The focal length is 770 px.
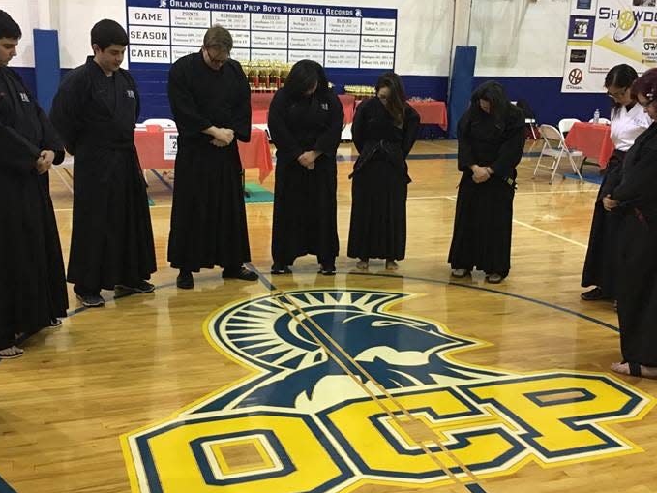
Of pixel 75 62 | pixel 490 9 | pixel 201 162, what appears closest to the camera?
pixel 201 162

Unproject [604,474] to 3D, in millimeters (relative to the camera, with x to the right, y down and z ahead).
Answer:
(1085, 895, 3027)

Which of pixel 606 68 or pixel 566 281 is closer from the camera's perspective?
pixel 566 281

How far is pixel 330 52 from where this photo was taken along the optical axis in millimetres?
12956

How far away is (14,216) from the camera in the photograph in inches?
150

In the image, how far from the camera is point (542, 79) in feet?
47.1

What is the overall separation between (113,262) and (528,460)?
2.78 metres

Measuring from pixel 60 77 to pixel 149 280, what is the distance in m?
7.12

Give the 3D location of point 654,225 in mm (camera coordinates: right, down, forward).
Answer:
(1581, -103, 3746)

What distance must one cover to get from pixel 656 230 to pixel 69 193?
6.41m

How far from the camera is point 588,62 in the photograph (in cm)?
1463

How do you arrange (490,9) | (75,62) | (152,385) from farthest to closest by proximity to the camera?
(490,9), (75,62), (152,385)

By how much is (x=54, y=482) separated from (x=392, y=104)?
3.40m

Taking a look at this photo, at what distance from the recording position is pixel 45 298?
405cm

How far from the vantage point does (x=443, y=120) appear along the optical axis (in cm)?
1350

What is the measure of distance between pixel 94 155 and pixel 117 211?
14.1 inches

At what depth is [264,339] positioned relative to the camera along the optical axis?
4.29 m

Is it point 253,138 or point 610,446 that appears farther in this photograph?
point 253,138

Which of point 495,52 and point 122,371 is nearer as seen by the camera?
point 122,371

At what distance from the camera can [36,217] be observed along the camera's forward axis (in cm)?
392

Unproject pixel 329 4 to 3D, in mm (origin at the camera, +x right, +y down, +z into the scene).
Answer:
(14, -4005, 12736)

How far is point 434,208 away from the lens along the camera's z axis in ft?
26.7

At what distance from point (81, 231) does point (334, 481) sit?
248cm
